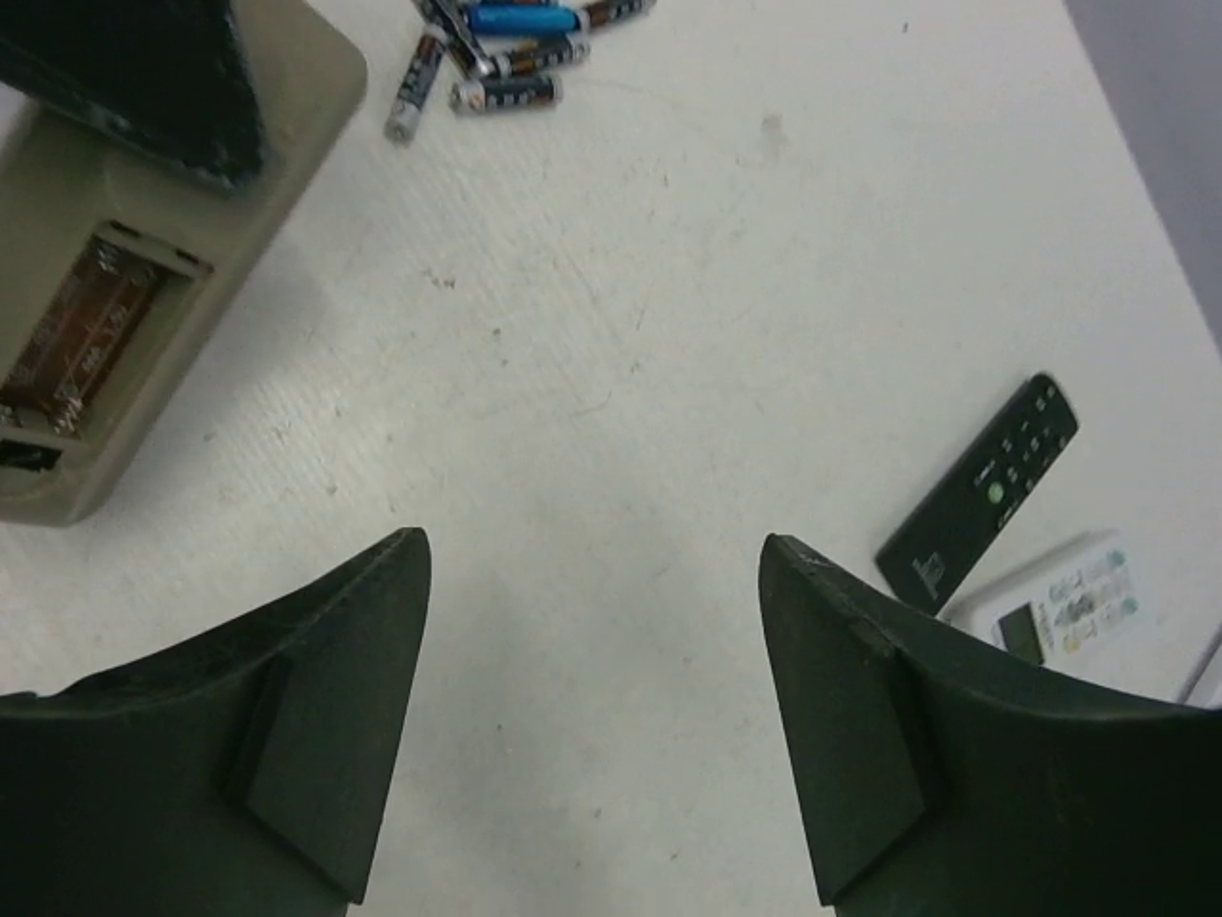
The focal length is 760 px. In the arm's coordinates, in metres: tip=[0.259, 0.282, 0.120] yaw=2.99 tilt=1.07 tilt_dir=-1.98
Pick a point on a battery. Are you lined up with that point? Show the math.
Battery: at (478, 96)
Spot straight below the gripper: (446, 557)
Gap right in the image ≈ 0.002 m
Gap up in the image ≈ 0.164 m
Image right, in the arm's axes = (cos(yaw), sin(yaw)) = (cos(2.99), sin(2.99)) = (-0.989, 0.151)
Image up, in the arm's axes = (-sin(yaw), cos(yaw)) = (-0.151, -0.989)
Move = gap right × image right + gap up × image up = 0.002 × (-0.989, 0.151) + 0.164 × (-0.151, -0.989) = (-0.027, -0.162) m
New position = tip + move = (0.259, 0.282) + (-0.027, -0.162) = (0.232, 0.120) m
Length of the move = √((-0.027)² + (-0.162)²) = 0.164 m
Lined up (within 0.02 m)? 0.164 ≥ 0.02, so no
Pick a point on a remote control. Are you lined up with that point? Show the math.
Remote control: at (948, 533)
Spot straight below the gripper: (446, 557)
Gap right in the image ≈ 0.226 m
Gap up in the image ≈ 0.012 m
Image right, in the arm's axes = (cos(yaw), sin(yaw)) = (cos(2.99), sin(2.99)) = (-0.989, 0.151)
Image up, in the arm's axes = (-sin(yaw), cos(yaw)) = (-0.151, -0.989)
Move = gap right × image right + gap up × image up = 0.226 × (-0.989, 0.151) + 0.012 × (-0.151, -0.989) = (-0.225, 0.022) m
New position = tip + move = (0.259, 0.282) + (-0.225, 0.022) = (0.034, 0.304) m
Length of the move = √((-0.225)² + 0.022²) = 0.226 m
Lined up (within 0.02 m)? 0.226 ≥ 0.02, so no
